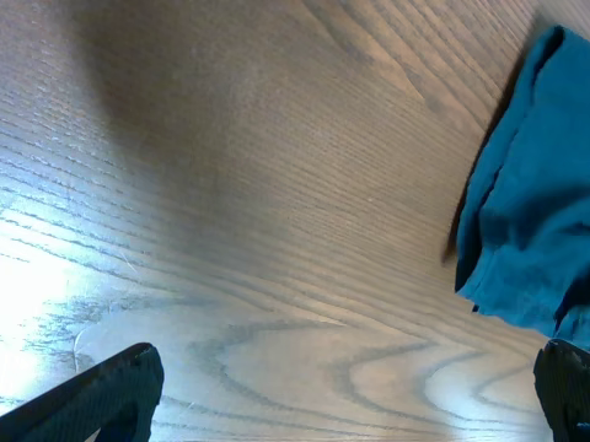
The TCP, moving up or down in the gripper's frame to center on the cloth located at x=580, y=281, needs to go 180 mm down.
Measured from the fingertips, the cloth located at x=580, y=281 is 428 mm away.
